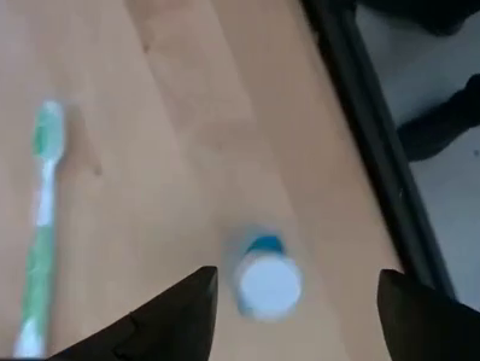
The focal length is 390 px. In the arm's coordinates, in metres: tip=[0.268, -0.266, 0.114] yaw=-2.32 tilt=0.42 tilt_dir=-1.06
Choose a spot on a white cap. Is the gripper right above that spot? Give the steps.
White cap: pixel (269, 277)
Where the gripper would land: (277, 273)
Offset right in the image ≈ -0.003 m
Offset up in the image ≈ -0.001 m
Image right, in the arm's axes = (cos(yaw), sin(yaw)) = (cos(-2.32), sin(-2.32)) = (-0.681, -0.732)
Image up, in the arm's axes = (-sin(yaw), cos(yaw)) = (0.732, -0.681)
Move = offset right × image right + offset up × image up = -0.003 × (-0.681, -0.732) + (-0.001) × (0.732, -0.681) = (0.001, 0.003) m
New position = tip + move = (0.268, -0.266) + (0.001, 0.003) = (0.269, -0.263) m
Distance to move = √(0.001² + 0.003²) = 0.003 m
Lined up (within 0.02 m)? 0.003 < 0.02, so yes
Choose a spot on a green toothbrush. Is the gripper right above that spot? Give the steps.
Green toothbrush: pixel (48, 141)
Where the gripper would land: (277, 273)
Offset right in the image ≈ -0.108 m
Offset up in the image ≈ 0.063 m
Image right, in the arm's axes = (cos(yaw), sin(yaw)) = (cos(-2.32), sin(-2.32)) = (-0.681, -0.732)
Image up, in the arm's axes = (-sin(yaw), cos(yaw)) = (0.732, -0.681)
Move = offset right × image right + offset up × image up = -0.108 × (-0.681, -0.732) + 0.063 × (0.732, -0.681) = (0.120, 0.036) m
New position = tip + move = (0.268, -0.266) + (0.120, 0.036) = (0.388, -0.230) m
Distance to move = √(0.120² + 0.036²) = 0.125 m
Lined up (within 0.02 m)? 0.125 ≥ 0.02, so no
